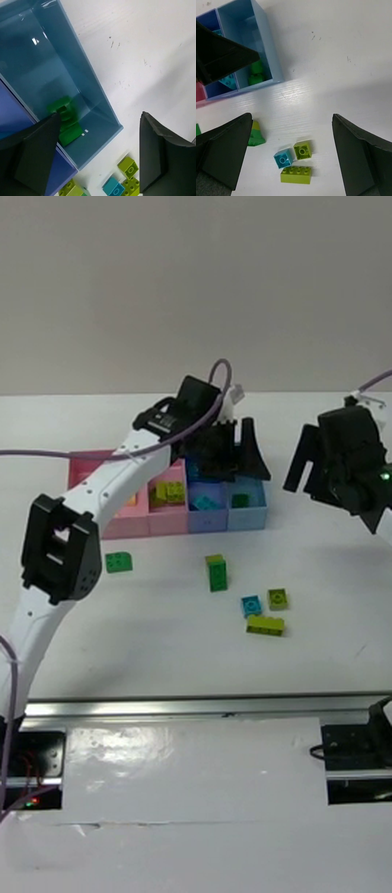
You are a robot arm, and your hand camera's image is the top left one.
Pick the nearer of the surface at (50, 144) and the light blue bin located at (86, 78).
the surface at (50, 144)
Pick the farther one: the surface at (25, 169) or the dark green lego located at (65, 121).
the dark green lego located at (65, 121)
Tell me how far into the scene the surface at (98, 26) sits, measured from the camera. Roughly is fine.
about 24 cm
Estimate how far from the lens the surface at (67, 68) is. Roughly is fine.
about 22 cm
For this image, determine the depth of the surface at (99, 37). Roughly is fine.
about 24 cm
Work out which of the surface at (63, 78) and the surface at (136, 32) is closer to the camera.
the surface at (63, 78)
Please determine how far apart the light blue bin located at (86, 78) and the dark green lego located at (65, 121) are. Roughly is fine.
about 6 cm
